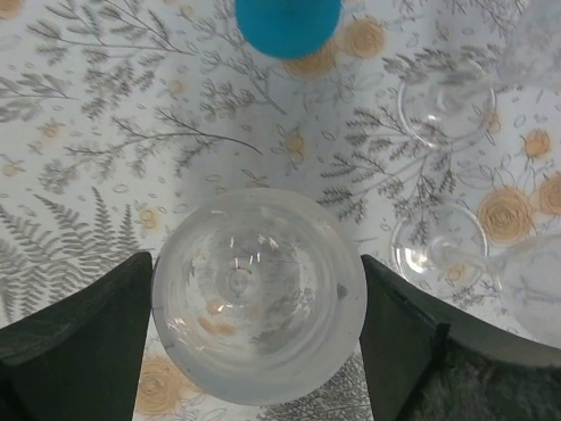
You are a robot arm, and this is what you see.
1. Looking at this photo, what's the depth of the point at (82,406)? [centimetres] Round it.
9 centimetres
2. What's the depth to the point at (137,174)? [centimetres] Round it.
31 centimetres
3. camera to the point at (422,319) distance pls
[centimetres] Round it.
9 centimetres
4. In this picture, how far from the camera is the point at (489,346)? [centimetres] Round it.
8 centimetres
